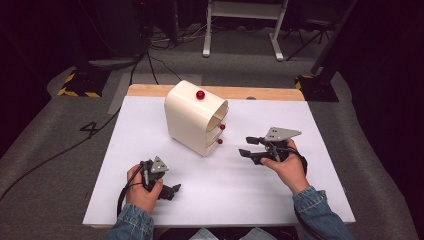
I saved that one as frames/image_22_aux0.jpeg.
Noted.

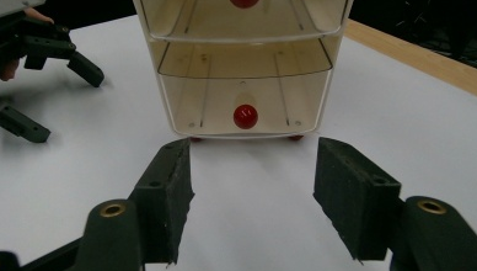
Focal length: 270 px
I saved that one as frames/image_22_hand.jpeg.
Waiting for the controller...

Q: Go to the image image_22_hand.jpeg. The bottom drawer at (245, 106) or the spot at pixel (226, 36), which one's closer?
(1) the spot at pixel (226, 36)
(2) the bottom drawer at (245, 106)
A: (1) the spot at pixel (226, 36)
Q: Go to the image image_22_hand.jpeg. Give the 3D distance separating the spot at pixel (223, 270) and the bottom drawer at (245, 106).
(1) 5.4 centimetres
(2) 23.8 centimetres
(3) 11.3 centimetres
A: (3) 11.3 centimetres
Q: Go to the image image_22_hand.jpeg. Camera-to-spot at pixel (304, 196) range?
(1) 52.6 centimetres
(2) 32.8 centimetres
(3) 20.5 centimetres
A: (3) 20.5 centimetres
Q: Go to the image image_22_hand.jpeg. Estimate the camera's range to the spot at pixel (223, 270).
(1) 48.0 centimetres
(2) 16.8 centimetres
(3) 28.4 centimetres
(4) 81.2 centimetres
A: (2) 16.8 centimetres
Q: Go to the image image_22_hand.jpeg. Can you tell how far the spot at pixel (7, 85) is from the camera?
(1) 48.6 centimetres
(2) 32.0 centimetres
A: (2) 32.0 centimetres
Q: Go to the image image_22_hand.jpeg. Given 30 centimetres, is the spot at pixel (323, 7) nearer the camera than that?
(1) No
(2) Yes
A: (2) Yes
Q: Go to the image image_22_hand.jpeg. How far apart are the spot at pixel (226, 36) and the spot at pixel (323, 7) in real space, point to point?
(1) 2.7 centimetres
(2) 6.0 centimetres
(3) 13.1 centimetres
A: (2) 6.0 centimetres
